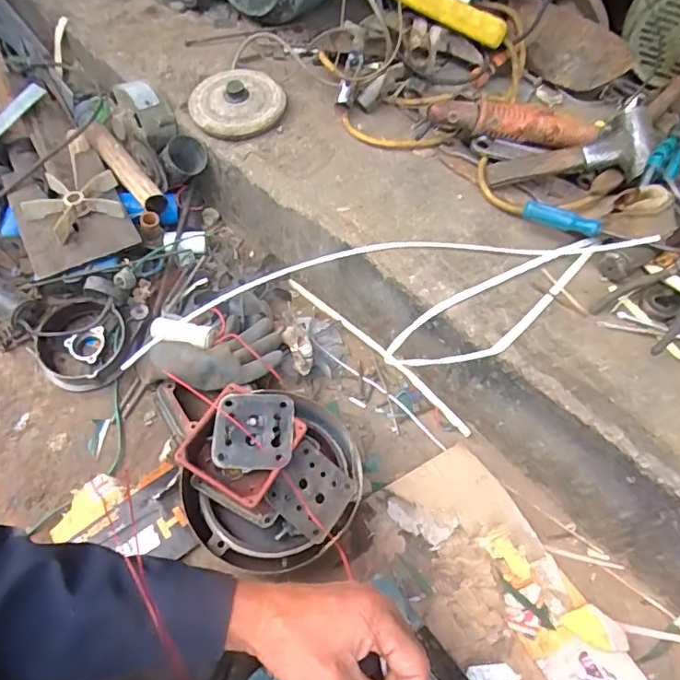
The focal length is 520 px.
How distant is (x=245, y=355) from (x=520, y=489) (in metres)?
0.394

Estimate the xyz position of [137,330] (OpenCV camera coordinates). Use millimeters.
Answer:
(-294, -14, 749)

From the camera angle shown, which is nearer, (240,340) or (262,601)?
(262,601)

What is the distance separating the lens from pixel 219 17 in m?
0.929

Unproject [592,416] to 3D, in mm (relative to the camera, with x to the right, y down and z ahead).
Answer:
(255, 77, 540)

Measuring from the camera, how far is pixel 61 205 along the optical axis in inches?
31.08

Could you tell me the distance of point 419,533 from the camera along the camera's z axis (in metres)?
0.623

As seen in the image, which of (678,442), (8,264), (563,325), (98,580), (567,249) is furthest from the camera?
(8,264)

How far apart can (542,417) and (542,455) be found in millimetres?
66

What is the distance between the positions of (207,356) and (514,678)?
0.502 m

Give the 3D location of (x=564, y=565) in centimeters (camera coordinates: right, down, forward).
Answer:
(26.2, 26.4, 62.3)

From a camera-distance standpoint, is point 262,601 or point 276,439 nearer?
point 262,601

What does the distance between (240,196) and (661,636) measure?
78.6 cm

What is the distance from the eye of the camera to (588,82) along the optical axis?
0.807 metres

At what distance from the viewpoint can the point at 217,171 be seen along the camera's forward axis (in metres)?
0.827

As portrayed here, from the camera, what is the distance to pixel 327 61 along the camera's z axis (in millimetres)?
855

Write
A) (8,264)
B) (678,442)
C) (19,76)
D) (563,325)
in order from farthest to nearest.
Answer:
(19,76), (8,264), (563,325), (678,442)

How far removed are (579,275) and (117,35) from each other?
922mm

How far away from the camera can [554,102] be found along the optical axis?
835mm

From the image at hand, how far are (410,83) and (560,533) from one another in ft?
2.158

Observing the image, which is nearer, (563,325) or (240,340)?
(563,325)

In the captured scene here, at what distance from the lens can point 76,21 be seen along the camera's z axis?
1021mm

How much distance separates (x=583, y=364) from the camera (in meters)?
0.573
